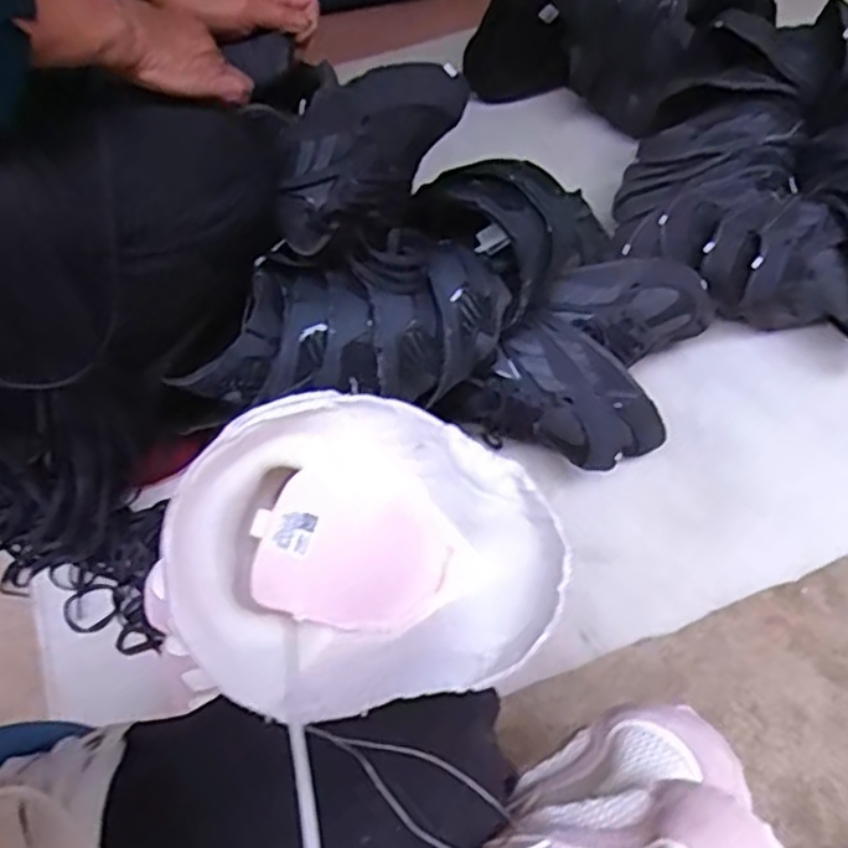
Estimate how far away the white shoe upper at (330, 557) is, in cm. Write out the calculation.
Opposite edges: (147, 578), (568, 578)
Actual size ≈ 20.4 cm
Size in the image = 568 − 147 = 421 px
Focal length ≈ 750 px
Depth = focal length × actual size ÷ size in the image = 750 × 20.4 ÷ 421 = 36.3 cm
